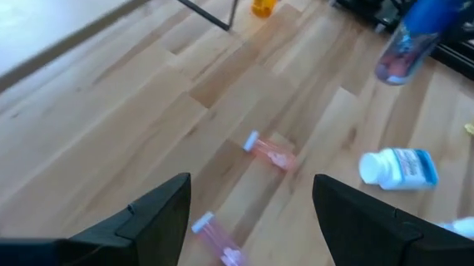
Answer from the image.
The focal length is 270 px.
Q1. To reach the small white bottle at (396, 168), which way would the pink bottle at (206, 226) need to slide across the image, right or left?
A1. right

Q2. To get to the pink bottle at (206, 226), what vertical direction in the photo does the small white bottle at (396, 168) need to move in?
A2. down

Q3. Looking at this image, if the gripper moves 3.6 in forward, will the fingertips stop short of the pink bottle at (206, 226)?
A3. yes

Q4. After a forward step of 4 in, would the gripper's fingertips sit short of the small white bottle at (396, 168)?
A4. yes

